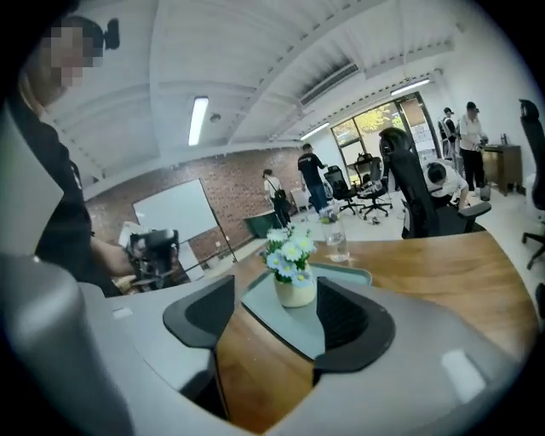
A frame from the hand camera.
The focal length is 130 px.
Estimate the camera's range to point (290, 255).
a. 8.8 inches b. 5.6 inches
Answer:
a
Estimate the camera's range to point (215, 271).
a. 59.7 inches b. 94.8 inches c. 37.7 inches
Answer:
b
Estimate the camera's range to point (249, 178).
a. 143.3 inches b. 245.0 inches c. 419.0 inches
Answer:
a
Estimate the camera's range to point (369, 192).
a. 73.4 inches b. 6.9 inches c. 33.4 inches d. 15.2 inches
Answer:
a
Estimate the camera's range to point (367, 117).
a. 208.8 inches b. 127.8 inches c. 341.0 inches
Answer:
b
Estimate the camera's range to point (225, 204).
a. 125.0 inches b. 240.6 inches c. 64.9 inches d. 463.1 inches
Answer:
a
